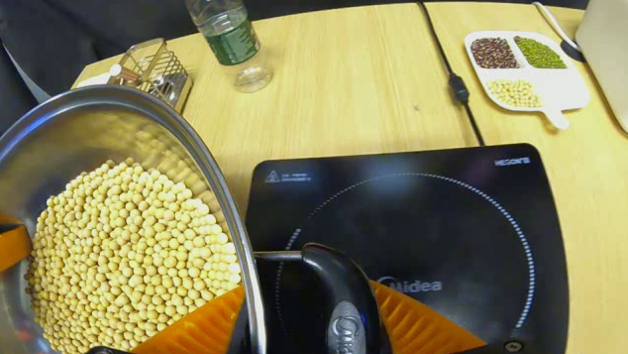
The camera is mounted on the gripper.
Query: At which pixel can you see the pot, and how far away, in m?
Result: 61,150, 0.159 metres
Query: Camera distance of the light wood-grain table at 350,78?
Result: Maybe 0.377 metres.
